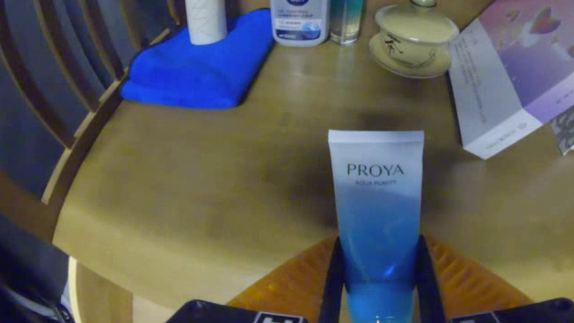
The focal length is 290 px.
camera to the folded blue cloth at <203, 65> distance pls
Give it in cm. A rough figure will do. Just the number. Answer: 26
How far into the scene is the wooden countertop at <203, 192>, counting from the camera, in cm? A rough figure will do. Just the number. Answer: 21
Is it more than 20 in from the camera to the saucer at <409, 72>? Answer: no
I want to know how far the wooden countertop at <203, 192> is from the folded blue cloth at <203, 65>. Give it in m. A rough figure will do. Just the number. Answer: 0.14
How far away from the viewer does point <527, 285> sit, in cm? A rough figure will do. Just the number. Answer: 13
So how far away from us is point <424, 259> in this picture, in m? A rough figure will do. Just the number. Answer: 0.12
